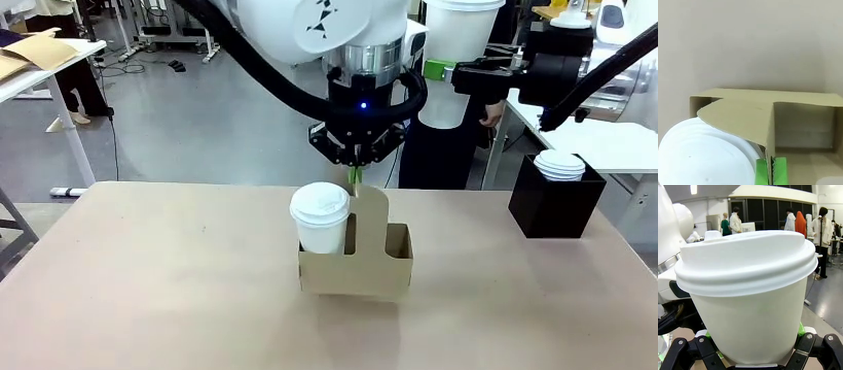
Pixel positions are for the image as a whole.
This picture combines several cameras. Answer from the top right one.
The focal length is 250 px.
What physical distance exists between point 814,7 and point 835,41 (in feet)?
0.206

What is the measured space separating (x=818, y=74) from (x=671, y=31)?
0.243 m

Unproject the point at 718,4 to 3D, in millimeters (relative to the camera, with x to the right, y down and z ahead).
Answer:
(-51, -138, 372)

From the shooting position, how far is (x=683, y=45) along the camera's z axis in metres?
0.379

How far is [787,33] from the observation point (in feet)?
1.216

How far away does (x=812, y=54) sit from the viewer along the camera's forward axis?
37.1 cm

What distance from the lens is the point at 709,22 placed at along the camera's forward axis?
0.375 metres

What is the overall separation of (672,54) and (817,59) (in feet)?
0.751

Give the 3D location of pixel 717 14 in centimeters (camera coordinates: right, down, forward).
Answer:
(-5.3, -12.3, 37.3)

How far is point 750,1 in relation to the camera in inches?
14.53

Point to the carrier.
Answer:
(802, 100)

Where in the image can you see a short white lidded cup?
[703,164]

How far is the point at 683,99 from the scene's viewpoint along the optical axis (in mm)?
386

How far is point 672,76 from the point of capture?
38.4cm

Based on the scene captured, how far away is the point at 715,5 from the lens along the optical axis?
37.2 centimetres

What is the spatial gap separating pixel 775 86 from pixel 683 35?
166 millimetres
